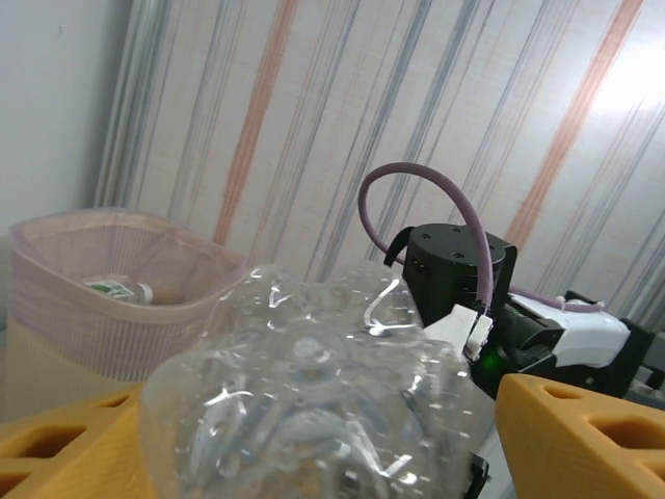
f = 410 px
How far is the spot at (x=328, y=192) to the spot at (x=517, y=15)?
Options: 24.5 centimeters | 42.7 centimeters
42.7 centimeters
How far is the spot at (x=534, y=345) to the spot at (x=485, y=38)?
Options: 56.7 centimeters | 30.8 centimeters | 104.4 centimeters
56.7 centimeters
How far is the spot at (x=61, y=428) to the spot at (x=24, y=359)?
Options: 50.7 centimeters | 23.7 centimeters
50.7 centimeters
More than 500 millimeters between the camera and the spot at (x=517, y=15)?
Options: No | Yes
Yes
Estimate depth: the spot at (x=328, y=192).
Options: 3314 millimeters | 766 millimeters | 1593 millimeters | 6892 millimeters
766 millimeters
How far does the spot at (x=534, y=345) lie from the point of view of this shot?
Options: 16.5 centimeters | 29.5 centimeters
29.5 centimeters
